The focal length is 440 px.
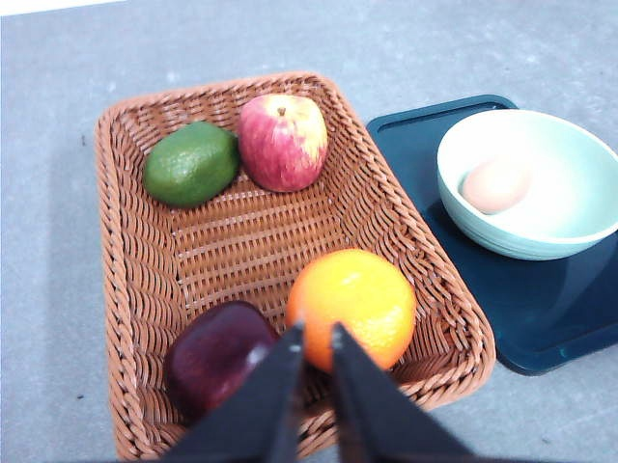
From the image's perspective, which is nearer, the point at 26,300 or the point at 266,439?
the point at 266,439

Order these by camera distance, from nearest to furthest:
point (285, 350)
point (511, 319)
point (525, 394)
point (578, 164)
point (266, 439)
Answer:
point (266, 439)
point (285, 350)
point (525, 394)
point (511, 319)
point (578, 164)

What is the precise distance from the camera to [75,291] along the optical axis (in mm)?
319

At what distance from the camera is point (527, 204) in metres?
0.368

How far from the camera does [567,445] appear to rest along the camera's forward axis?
262mm

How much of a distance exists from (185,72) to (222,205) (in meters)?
0.217

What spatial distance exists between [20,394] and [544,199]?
1.331 ft

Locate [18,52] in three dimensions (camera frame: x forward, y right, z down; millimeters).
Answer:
(512, -354, -209)

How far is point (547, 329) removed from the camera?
307mm

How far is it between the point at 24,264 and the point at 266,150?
0.202 metres

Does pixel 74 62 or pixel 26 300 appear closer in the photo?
pixel 26 300

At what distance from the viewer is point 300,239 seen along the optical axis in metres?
0.338

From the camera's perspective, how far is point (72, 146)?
414mm

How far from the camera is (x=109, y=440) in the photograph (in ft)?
0.849

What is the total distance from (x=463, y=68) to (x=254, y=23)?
26.6 cm

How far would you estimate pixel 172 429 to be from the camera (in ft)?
0.726

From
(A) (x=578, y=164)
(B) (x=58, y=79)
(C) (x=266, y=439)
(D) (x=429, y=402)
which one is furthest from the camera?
(B) (x=58, y=79)

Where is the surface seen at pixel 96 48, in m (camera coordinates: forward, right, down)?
(0.518, -0.265, -0.215)

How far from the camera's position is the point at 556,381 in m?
0.286

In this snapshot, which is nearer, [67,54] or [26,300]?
[26,300]

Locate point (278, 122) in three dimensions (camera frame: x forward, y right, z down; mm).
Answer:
(316, -31, -78)

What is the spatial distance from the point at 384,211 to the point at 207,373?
6.19 inches

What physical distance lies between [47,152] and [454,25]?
49.4 centimetres
